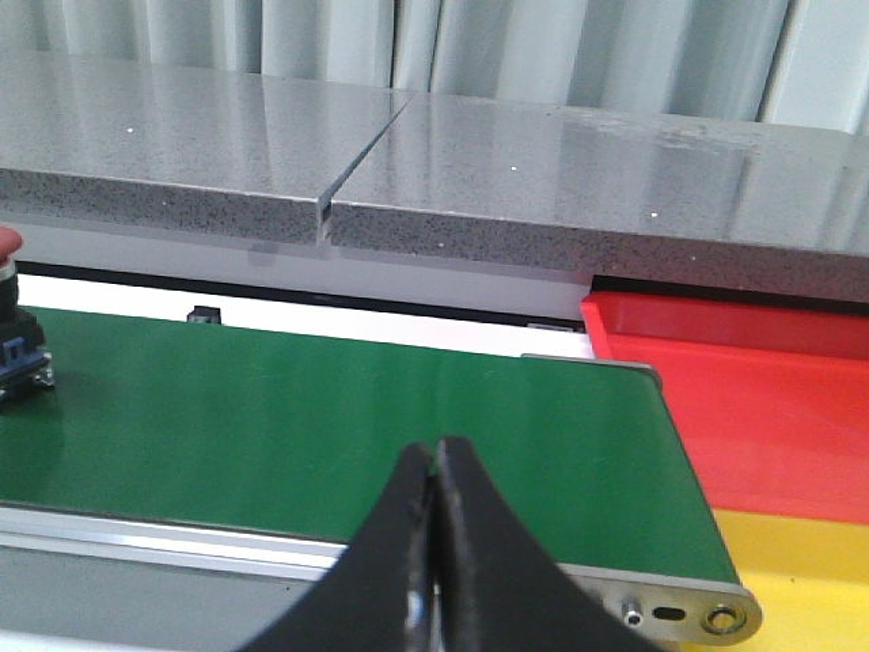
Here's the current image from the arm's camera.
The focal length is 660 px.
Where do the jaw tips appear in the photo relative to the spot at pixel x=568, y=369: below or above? Below
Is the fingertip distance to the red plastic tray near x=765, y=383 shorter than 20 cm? No
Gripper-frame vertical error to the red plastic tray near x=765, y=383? 15.1 cm down
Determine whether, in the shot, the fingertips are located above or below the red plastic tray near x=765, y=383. Below
